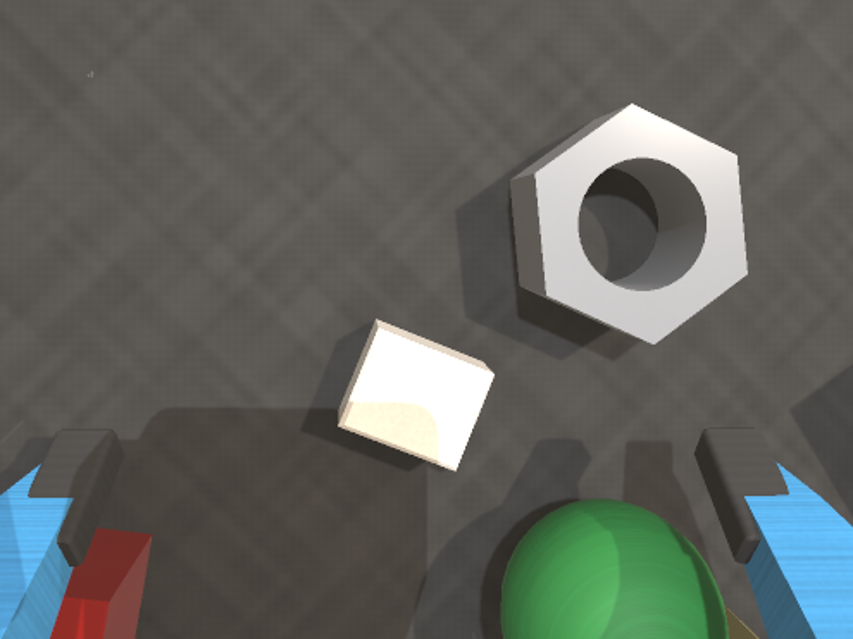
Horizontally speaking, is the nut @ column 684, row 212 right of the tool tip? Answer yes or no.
yes

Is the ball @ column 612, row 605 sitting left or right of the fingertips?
right

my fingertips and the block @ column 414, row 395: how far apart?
14 millimeters

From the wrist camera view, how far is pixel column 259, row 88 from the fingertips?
75 millimeters

